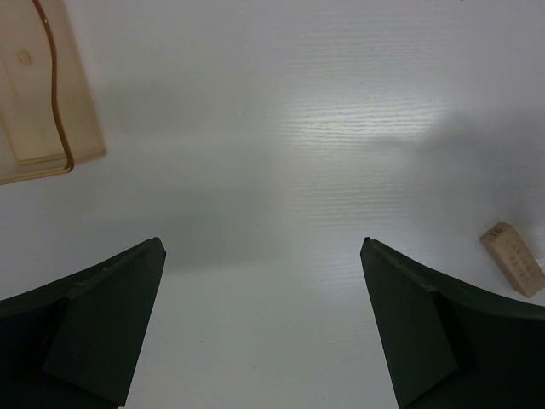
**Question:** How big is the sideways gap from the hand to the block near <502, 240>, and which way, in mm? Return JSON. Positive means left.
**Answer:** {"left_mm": -209}

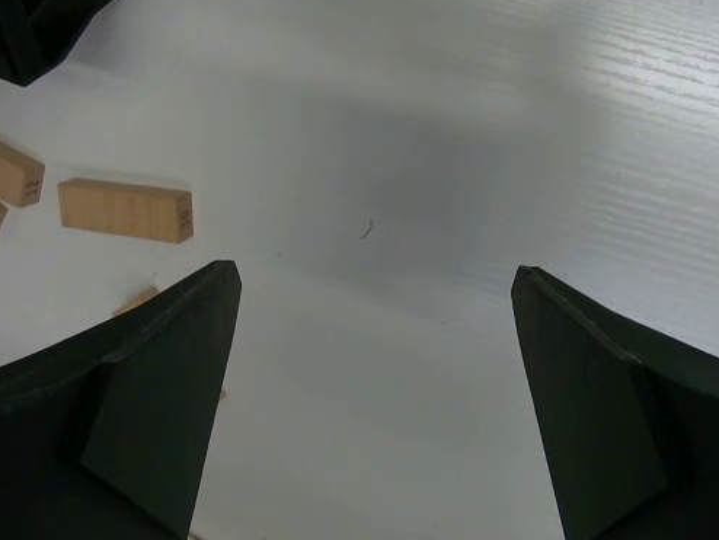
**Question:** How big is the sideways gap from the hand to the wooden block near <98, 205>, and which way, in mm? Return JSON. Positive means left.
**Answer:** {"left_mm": 146}

